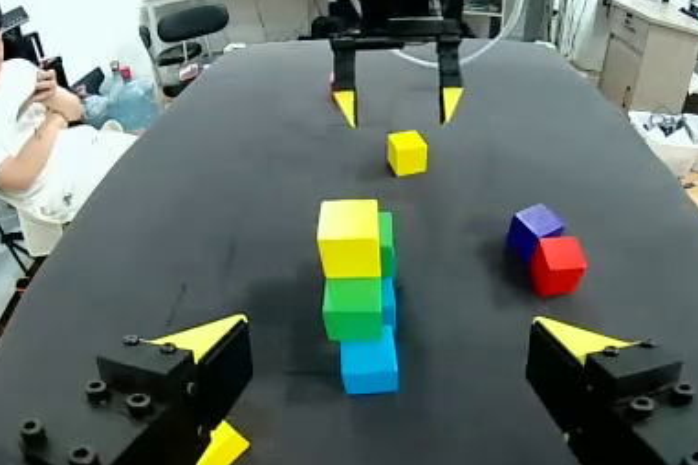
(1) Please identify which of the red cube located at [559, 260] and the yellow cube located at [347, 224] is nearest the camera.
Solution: yellow cube
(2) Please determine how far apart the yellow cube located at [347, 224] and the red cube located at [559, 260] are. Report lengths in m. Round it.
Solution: 0.15
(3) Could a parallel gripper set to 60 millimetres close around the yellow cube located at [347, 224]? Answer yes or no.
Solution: yes
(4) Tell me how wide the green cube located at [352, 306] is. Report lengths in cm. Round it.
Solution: 3
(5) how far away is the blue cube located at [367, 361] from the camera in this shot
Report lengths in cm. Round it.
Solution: 19
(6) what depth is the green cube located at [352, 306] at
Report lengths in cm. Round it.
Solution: 19
